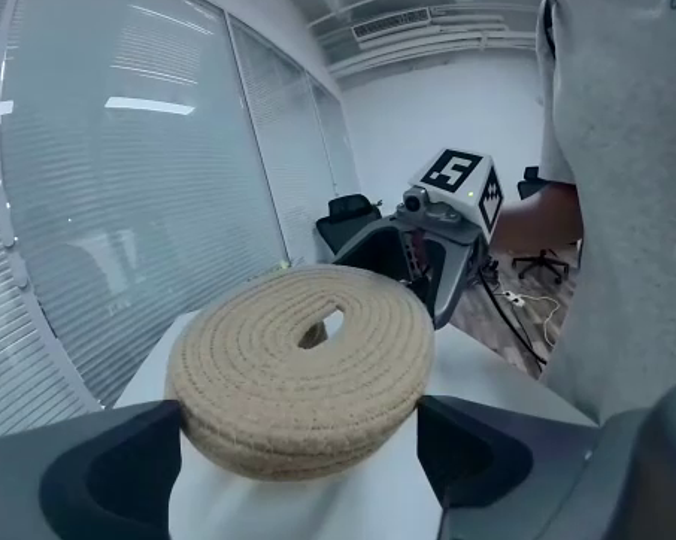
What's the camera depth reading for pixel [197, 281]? roughly 27.6 inches
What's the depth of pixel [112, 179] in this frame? roughly 16.9 inches
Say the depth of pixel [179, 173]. roughly 25.5 inches
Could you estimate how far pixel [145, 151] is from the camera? roughly 20.5 inches
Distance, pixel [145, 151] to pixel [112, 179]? roughly 6.1 inches
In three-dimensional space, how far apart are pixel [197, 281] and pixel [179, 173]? roughly 15.4 inches
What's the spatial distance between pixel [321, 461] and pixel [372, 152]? roughly 130.4 inches
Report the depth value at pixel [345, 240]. roughly 63.2 inches
